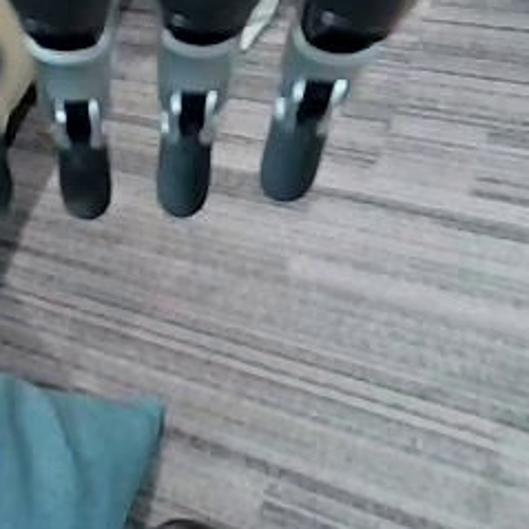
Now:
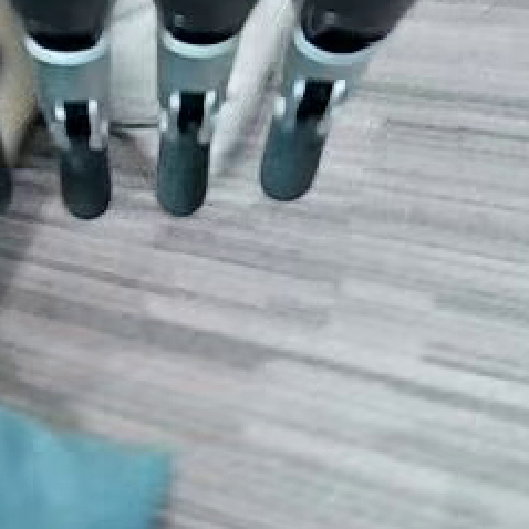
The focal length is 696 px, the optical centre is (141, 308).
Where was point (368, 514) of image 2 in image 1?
[404, 338]
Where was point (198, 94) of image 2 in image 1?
on the gripper
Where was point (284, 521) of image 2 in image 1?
[323, 345]
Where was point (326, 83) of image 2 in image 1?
on the gripper
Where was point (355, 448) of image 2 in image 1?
[395, 279]
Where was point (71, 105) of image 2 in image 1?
on the gripper
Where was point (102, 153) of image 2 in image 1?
on the gripper
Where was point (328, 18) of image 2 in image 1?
on the gripper
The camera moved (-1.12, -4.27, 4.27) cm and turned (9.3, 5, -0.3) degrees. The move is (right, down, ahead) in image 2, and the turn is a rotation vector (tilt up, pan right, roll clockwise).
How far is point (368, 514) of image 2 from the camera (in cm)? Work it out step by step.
Match in image 1: (404, 338)
Lens distortion: small
Corrected for the turn = (404, 338) rotated by (-9.3, -5, 0.3) degrees = (341, 452)
Parallax in y = 452 − 514 = -62 px
Pixels from centre = 452 − 308 = 144 px
Depth = (focal length × move down − pixels from centre × move ahead) / parallax = (696 × (-4.27) − 144 × 4.27) / (-62) = (-2971.92 − 614.88) / (-62) = -3586.8 / (-62) = 57.9 cm
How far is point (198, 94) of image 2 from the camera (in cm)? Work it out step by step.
Match in image 1: it moves with the camera, so can't triangulate
Estimated depth ≈ 15.7 cm
